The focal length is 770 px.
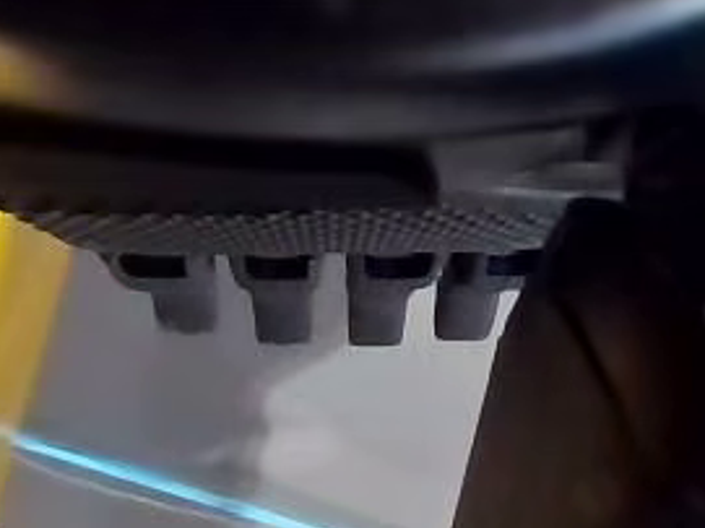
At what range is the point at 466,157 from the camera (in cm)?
6.2

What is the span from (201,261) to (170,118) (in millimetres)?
52

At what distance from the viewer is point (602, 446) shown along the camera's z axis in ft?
0.17

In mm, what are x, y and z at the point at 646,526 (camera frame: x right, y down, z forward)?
(19, 17, 48)

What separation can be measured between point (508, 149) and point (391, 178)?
1.0cm

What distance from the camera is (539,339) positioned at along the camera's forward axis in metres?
0.06

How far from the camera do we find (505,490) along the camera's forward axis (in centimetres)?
6.1

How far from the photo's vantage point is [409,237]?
8.4cm

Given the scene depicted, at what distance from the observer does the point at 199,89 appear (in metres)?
0.06

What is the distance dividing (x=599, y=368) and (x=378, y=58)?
26 millimetres

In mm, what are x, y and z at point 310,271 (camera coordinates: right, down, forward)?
(-6, 1, 116)

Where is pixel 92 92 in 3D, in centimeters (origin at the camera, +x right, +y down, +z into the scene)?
(-1.8, -1.1, 5.6)

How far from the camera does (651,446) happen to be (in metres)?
0.05

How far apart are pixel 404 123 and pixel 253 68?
1.1 cm

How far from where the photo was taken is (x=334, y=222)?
7.7 centimetres

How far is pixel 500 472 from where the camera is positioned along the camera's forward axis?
62 millimetres
